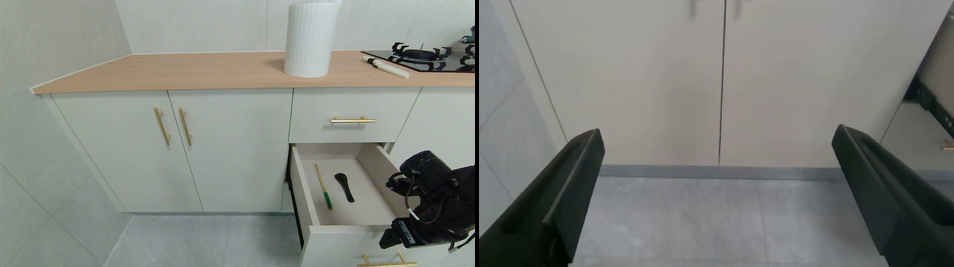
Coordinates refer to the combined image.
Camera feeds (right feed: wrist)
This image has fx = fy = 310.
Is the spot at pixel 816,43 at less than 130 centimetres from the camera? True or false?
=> True.
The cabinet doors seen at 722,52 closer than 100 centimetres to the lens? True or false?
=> True.
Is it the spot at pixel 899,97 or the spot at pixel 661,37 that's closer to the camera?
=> The spot at pixel 661,37.
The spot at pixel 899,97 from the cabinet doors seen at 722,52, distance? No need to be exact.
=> 41 centimetres.
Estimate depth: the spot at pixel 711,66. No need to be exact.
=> 66 centimetres.
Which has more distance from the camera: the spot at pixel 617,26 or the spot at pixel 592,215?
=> The spot at pixel 592,215.
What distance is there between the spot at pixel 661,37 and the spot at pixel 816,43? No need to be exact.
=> 30 centimetres.
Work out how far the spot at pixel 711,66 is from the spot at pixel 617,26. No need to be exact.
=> 20 centimetres.
